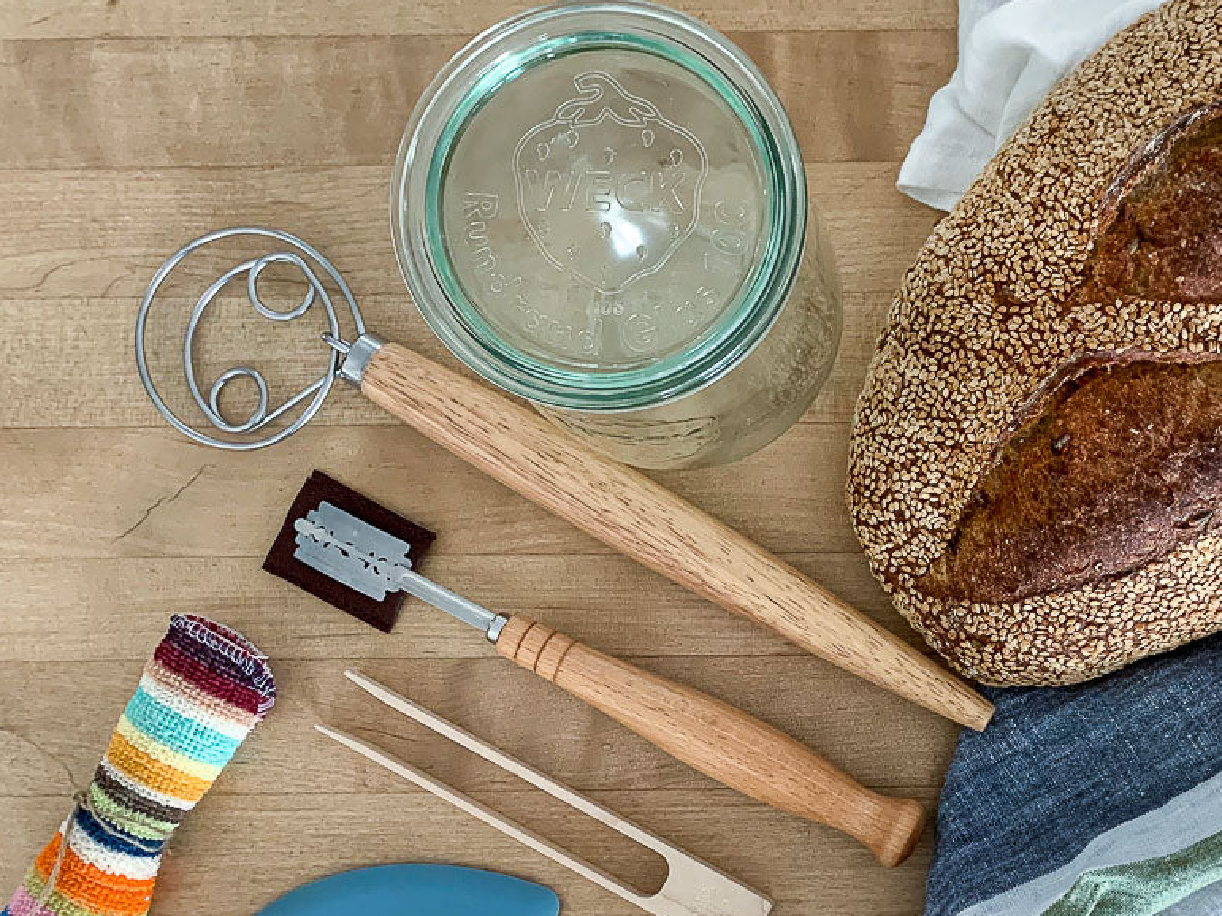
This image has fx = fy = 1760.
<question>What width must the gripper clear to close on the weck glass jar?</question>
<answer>0.117 meters</answer>
